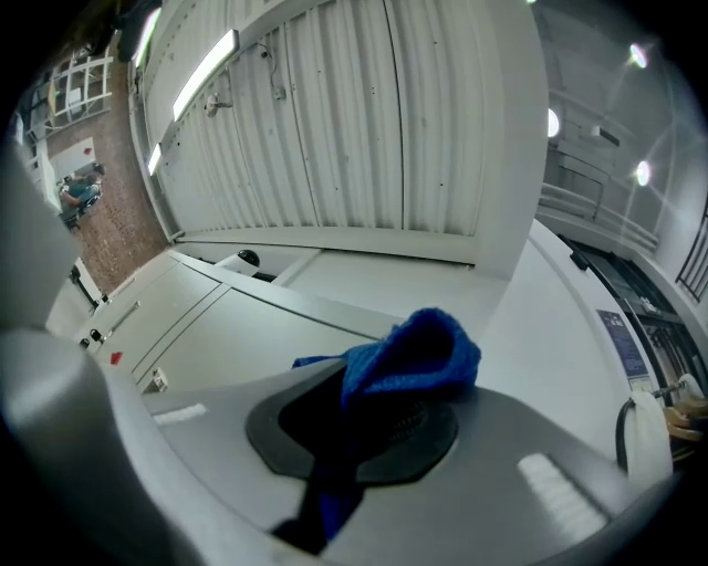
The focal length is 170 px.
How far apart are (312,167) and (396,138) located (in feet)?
2.107

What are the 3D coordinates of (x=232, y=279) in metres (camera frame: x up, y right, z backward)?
(0.002, -0.199, -0.235)

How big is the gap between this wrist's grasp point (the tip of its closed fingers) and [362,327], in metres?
0.047

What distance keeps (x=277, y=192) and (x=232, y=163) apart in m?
0.702

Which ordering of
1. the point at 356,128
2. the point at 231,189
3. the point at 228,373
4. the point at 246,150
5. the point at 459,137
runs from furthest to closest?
the point at 231,189 > the point at 246,150 > the point at 356,128 > the point at 459,137 > the point at 228,373

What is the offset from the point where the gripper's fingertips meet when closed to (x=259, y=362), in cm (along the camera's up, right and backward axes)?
(-1.9, -7.8, -2.0)

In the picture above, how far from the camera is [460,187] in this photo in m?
0.838

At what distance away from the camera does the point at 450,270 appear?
0.923 metres

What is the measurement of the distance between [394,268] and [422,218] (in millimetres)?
418

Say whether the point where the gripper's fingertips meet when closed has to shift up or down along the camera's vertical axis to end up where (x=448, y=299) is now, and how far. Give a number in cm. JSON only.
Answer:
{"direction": "down", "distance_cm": 3.9}

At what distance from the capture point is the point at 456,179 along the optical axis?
82.2 centimetres

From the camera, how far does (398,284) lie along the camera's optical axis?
88.8cm

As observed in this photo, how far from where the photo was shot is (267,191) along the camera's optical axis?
4.532ft

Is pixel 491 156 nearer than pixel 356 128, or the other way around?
pixel 491 156

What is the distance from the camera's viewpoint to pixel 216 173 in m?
1.454

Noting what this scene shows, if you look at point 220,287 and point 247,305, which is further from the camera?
point 220,287

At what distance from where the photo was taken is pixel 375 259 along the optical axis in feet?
3.636

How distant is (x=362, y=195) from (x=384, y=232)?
1.033 feet

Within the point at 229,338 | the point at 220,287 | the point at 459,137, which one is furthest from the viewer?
the point at 459,137

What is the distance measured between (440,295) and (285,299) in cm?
77.7

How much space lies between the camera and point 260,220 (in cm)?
164.3

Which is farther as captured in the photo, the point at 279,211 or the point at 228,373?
the point at 279,211

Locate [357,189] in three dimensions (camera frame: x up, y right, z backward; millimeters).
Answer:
(649, 14, -1108)

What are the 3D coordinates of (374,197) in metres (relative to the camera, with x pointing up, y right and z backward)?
(0.583, 0.130, -1.099)

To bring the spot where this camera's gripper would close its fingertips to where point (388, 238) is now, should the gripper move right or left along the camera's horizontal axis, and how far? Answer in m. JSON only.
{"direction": "right", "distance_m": 0.236}

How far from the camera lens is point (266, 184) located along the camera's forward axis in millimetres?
1334

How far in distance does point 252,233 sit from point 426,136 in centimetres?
183.3
